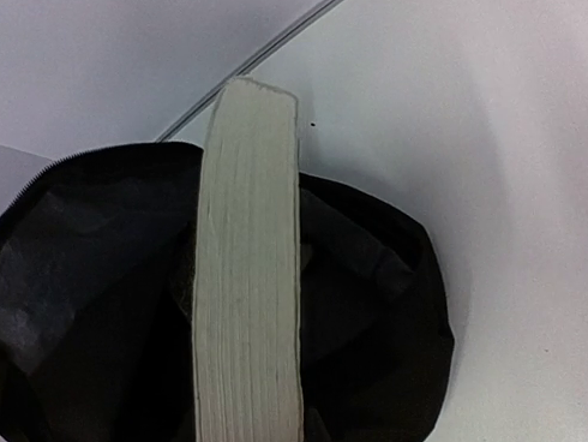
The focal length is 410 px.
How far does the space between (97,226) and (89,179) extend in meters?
0.027

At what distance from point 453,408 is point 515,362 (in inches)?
2.18

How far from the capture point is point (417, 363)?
0.250 m

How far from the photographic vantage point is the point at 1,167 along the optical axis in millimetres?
694

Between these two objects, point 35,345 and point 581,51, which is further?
point 581,51

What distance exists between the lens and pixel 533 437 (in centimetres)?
20.9

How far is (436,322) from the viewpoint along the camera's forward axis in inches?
10.22

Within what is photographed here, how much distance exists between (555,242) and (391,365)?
5.22 inches

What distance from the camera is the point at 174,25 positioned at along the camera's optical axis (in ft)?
1.630

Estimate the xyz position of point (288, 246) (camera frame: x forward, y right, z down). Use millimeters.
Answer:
(78, -1, 5)

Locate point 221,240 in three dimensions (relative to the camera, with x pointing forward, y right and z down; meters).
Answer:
(0.074, -0.013, 0.004)

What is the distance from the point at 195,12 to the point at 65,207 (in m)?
0.382

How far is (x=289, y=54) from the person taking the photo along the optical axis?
47.3 cm

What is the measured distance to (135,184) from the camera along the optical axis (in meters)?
0.222

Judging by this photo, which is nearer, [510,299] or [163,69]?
[510,299]

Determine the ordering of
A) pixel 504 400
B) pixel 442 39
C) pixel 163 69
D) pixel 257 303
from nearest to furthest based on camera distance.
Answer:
pixel 257 303, pixel 504 400, pixel 442 39, pixel 163 69

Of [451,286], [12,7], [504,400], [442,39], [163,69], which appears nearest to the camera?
[504,400]

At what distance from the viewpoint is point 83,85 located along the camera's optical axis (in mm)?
583

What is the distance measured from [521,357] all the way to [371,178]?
191mm

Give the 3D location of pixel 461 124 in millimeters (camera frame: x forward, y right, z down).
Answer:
(297, 130, -74)

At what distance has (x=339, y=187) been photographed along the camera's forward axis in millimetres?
300

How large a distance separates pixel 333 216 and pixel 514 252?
128 millimetres

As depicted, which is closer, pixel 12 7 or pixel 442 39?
pixel 442 39
